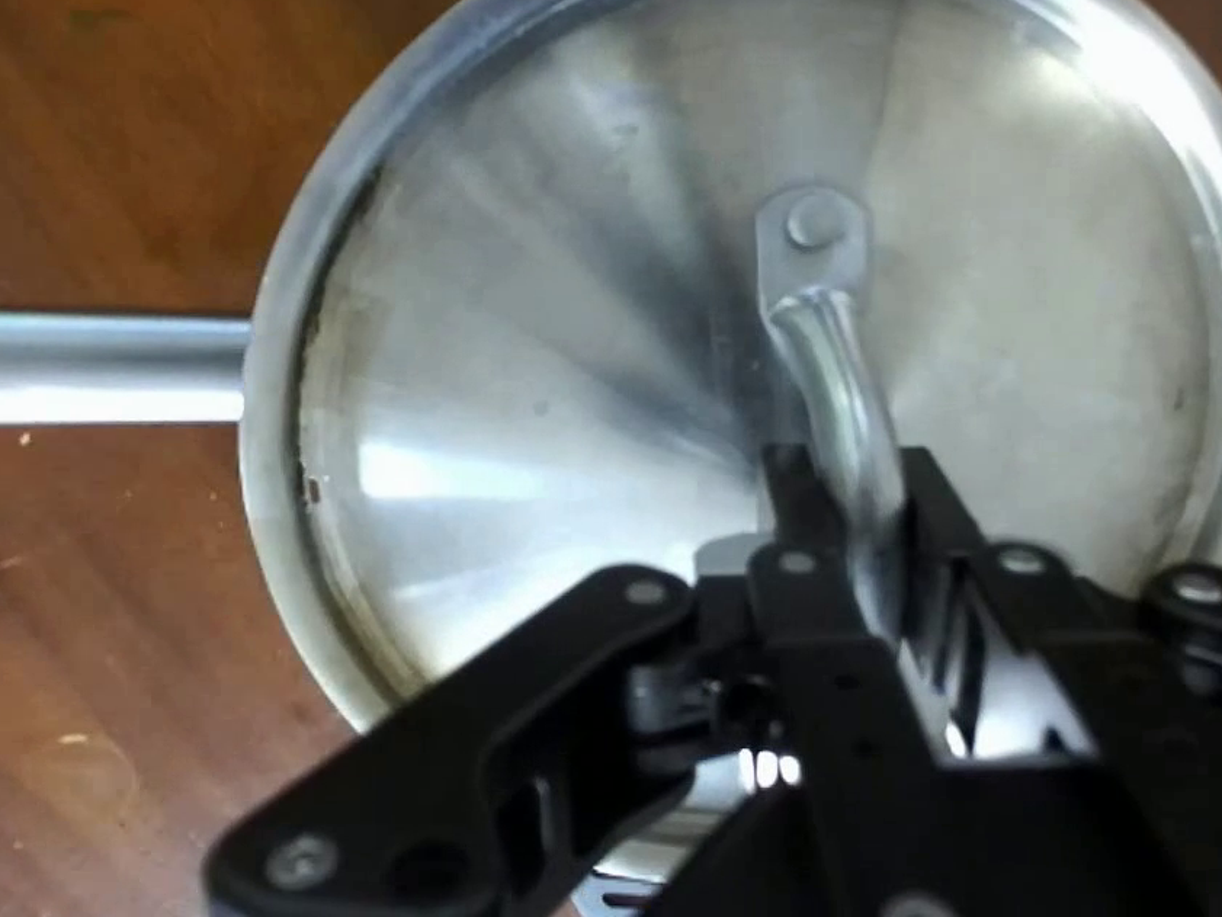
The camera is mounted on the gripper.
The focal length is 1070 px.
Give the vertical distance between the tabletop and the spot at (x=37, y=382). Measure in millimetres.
It's 94 millimeters up.
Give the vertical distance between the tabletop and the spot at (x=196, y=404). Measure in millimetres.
Its height is 89 millimeters.
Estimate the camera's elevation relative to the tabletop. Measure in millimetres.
It's 314 millimeters up.
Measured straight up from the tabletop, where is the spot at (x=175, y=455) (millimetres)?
It's 0 millimeters up.
